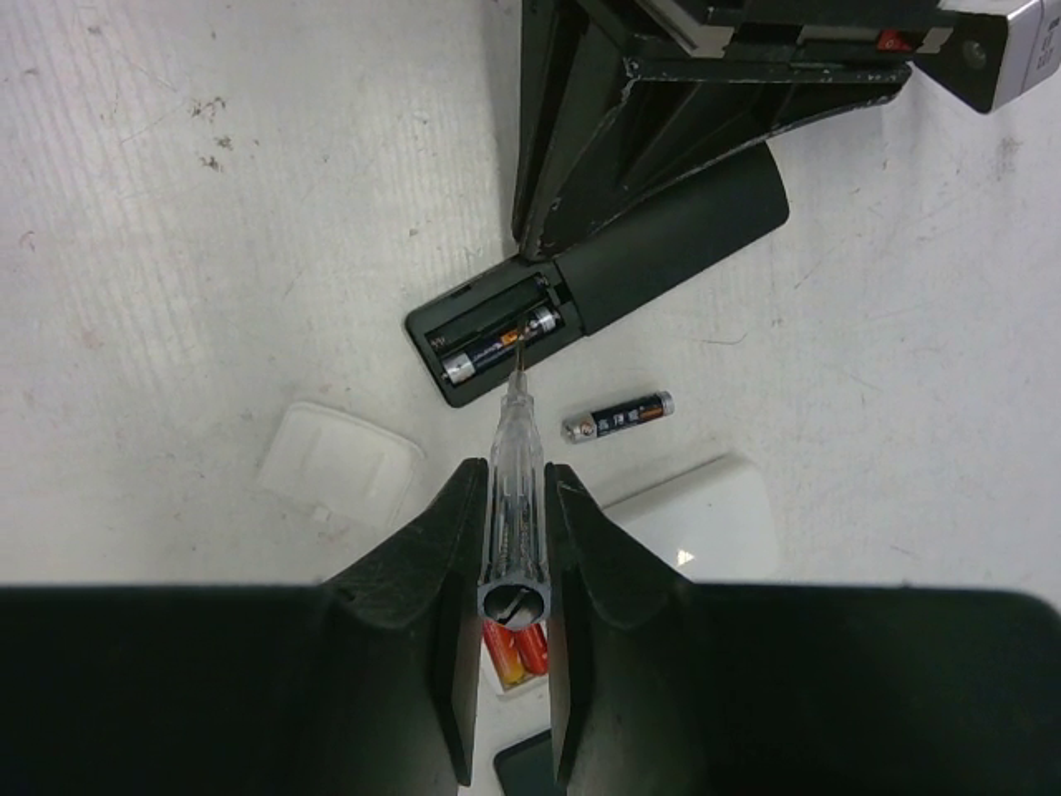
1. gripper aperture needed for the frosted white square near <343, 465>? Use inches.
~1.3 inches
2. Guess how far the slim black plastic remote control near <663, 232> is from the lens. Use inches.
~9.3 inches
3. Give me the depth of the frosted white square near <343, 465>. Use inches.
~9.0 inches
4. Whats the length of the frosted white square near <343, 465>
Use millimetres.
~51 millimetres
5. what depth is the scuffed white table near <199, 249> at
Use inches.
~8.1 inches
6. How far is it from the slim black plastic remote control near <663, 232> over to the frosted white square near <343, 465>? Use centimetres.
~14.1 centimetres
